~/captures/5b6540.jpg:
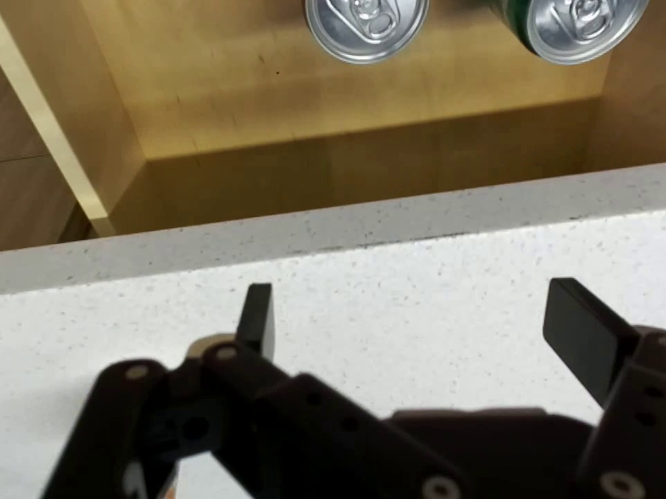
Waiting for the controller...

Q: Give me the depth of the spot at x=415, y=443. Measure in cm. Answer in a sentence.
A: Looking through the camera, the spot at x=415, y=443 is about 7.9 cm away.
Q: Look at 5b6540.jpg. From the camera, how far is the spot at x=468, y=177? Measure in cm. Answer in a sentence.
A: The z-distance from the camera to the spot at x=468, y=177 is 41.4 cm.
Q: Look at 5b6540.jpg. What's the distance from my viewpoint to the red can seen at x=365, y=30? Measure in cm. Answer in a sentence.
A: The distance from the camera to the red can seen at x=365, y=30 is 22.8 cm.
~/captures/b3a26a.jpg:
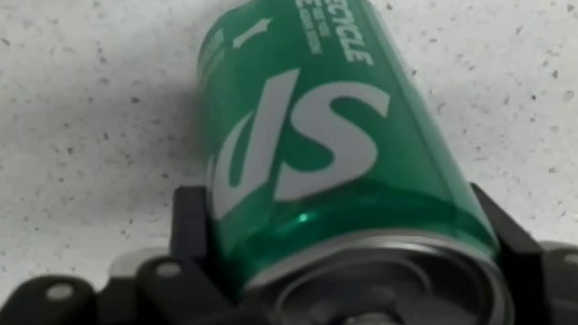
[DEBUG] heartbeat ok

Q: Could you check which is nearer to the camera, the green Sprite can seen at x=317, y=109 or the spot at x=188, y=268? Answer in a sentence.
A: Of the spot at x=188, y=268 and the green Sprite can seen at x=317, y=109, the one nearer the lens is the spot at x=188, y=268.
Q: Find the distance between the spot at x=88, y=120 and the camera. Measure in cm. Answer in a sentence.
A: The spot at x=88, y=120 lies at roughly 21.9 cm from the camera.
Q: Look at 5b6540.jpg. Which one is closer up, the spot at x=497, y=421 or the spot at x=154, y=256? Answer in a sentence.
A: Between the spot at x=154, y=256 and the spot at x=497, y=421, the nearer to the camera turns out to be the spot at x=497, y=421.
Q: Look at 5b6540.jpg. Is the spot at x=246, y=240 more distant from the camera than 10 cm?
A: yes
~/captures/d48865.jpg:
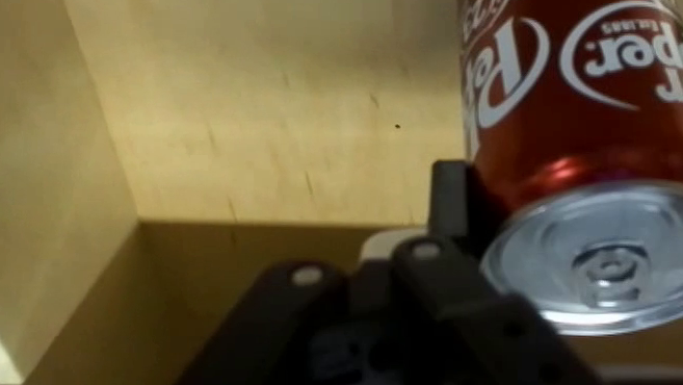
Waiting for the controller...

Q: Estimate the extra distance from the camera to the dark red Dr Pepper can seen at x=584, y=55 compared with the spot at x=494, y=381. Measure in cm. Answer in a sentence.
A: In this image, the dark red Dr Pepper can seen at x=584, y=55 is behind the spot at x=494, y=381 by roughly 6.6 cm.
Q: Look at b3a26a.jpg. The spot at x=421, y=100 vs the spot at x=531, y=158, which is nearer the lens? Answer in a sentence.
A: Measured from the camera, the closer of the spot at x=421, y=100 and the spot at x=531, y=158 is the spot at x=421, y=100.
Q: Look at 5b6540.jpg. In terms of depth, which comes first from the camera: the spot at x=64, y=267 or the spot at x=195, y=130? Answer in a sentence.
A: Of the two, the spot at x=64, y=267 and the spot at x=195, y=130, the one nearest the camera is the spot at x=64, y=267.
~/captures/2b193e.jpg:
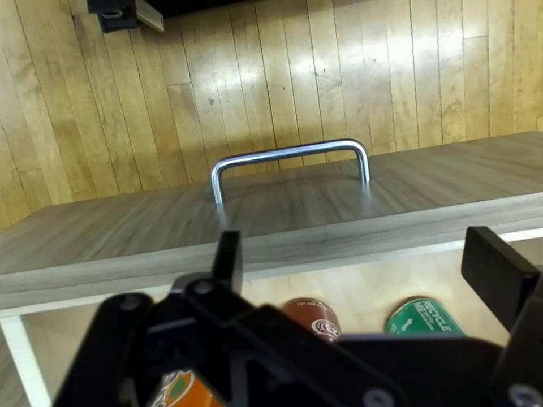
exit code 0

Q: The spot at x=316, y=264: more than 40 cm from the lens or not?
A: no
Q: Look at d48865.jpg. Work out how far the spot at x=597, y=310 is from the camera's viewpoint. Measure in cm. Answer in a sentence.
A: The spot at x=597, y=310 appears at a camera distance of 15.7 cm.
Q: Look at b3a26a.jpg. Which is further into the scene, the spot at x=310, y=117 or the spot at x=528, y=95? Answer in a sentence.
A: Looking at the spot at x=310, y=117 and the spot at x=528, y=95, the one further back is the spot at x=528, y=95.
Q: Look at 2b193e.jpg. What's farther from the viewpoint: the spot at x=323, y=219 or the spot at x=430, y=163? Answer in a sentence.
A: Given the spot at x=323, y=219 and the spot at x=430, y=163, the farther one from the lens is the spot at x=430, y=163.
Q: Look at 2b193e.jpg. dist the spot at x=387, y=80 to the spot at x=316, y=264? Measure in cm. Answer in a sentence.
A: The distance separating the spot at x=387, y=80 and the spot at x=316, y=264 is roughly 85.5 cm.
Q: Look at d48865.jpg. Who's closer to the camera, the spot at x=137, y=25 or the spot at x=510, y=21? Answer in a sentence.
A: For the spot at x=137, y=25 versus the spot at x=510, y=21, closer to the camera is the spot at x=510, y=21.
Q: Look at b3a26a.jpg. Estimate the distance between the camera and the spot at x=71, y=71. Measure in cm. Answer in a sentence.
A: Measured from the camera, the spot at x=71, y=71 is 20.7 cm away.
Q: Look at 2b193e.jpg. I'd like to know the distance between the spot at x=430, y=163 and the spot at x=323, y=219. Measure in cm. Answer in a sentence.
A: The spot at x=323, y=219 lies at a distance from the spot at x=430, y=163 of about 11.9 cm.
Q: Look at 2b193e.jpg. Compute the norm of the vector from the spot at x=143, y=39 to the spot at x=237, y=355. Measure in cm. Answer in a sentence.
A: The 3D distance between the spot at x=143, y=39 and the spot at x=237, y=355 comes to 97.9 cm.
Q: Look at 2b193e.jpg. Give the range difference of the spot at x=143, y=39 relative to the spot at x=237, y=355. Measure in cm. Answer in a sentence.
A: The depth gap between the spot at x=237, y=355 and the farther spot at x=143, y=39 is 84.5 cm.
